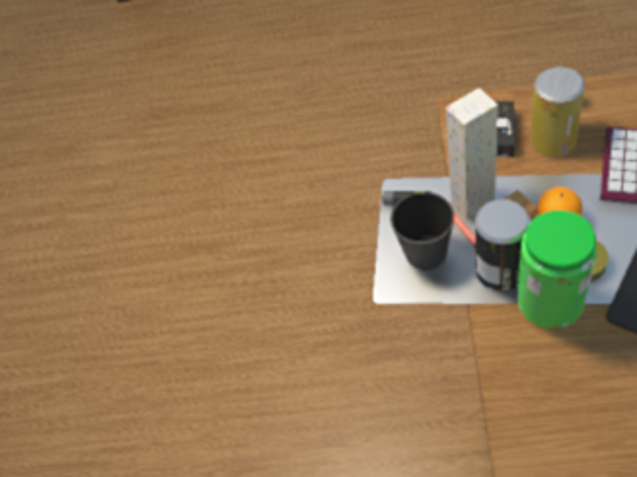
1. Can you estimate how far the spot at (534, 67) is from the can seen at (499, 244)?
About 140.9 centimetres apart.
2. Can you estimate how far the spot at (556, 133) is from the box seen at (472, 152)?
About 17.5 centimetres apart.
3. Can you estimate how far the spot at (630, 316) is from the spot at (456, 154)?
About 29.6 centimetres apart.
